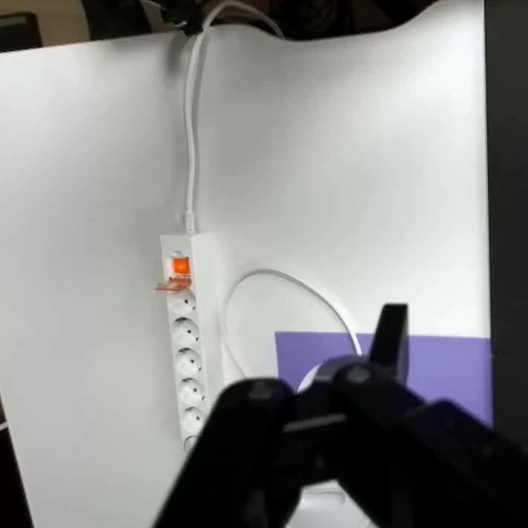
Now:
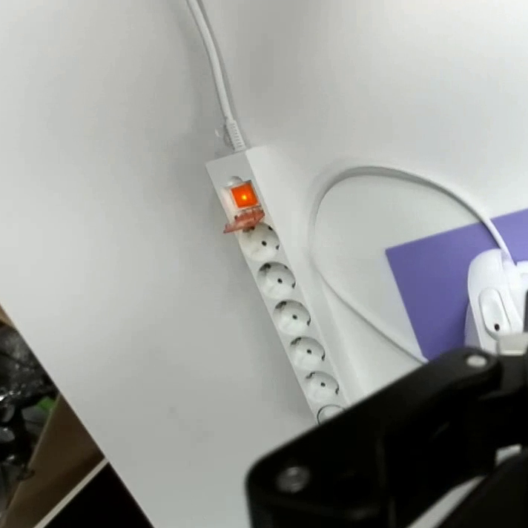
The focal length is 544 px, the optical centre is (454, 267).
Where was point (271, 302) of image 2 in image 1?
[176, 346]
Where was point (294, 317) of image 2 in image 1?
[192, 361]
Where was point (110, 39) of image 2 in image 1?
[124, 129]
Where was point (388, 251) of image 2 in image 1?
[277, 333]
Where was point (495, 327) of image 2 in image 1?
hidden
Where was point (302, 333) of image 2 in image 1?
[193, 375]
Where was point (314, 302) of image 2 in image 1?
[208, 355]
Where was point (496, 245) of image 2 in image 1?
[355, 352]
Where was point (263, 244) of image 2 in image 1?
[185, 302]
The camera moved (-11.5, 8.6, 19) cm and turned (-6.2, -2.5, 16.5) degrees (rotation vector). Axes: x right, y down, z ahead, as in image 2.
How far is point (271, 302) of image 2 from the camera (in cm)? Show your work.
Match in image 1: (176, 346)
Lens distortion: small
Corrected for the turn = (176, 346) rotated by (6.2, 2.5, -16.5) degrees = (234, 356)
Shift in y = 356 - 302 = 54 px
Pixels from centre = 356 - 267 = 89 px
Depth = (focal length * move down - pixels from centre * move ahead) / shift = (544 * 8.6 - 89 * 19) / 54 = (4678.4 - 1691) / 54 = 2987.4 / 54 = 55.3 cm
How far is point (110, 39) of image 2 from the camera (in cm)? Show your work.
Match in image 1: (124, 129)
Lens distortion: small
Corrected for the turn = (124, 129) rotated by (6.2, 2.5, -16.5) degrees = (115, 167)
Shift in y = 167 - 39 = 128 px
Pixels from centre = 167 - 267 = -100 px
Depth = (focal length * move down - pixels from centre * move ahead) / shift = (544 * 8.6 - (-100) * 19) / 128 = (4678.4 - (-1900)) / 128 = 6578.4 / 128 = 51.4 cm
